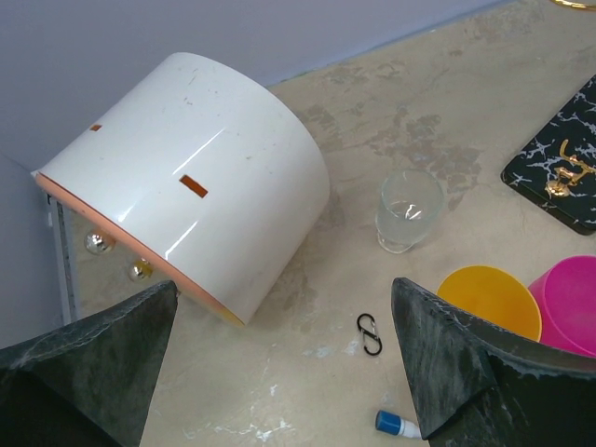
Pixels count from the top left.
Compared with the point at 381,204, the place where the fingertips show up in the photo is lower.
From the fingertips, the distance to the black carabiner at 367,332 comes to 328 millimeters.
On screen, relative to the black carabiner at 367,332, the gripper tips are higher.
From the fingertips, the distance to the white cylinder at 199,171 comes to 164 millimeters.
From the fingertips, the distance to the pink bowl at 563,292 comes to 321 millimeters.
